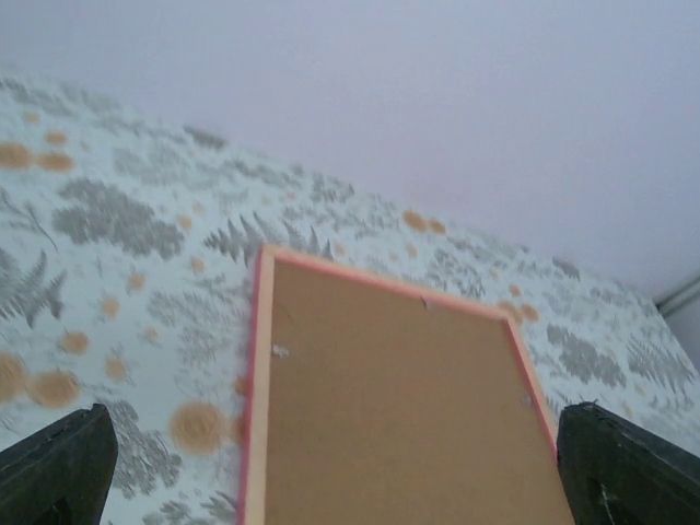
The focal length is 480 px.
Tell me the distance between the camera and pixel x=489, y=148. Use centimetres.
64.6
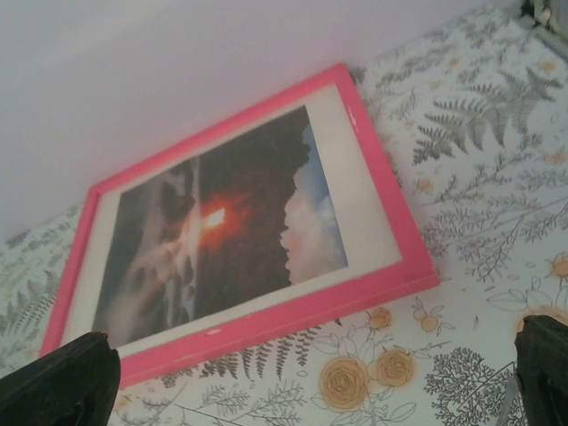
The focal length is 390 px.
Tell me the distance between the camera and pixel x=67, y=318. Use centimetres.
46.8
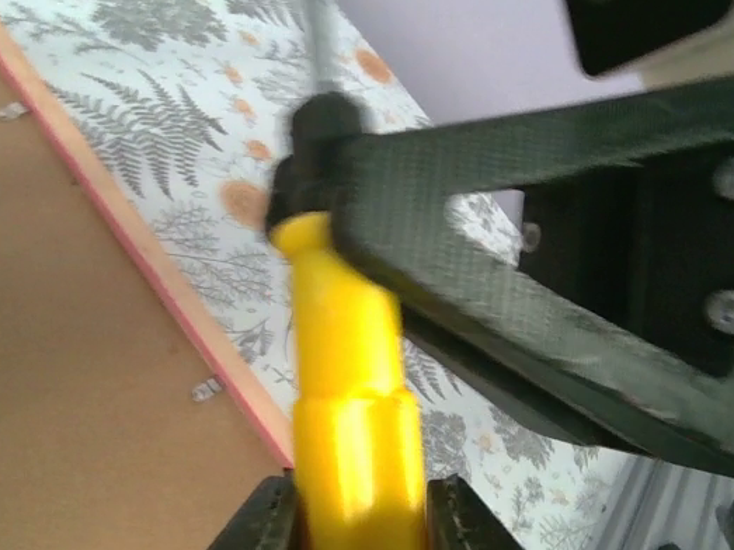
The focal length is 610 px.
Tell me the distance between the camera and pixel x=716, y=58. Use centimetres.
13.5
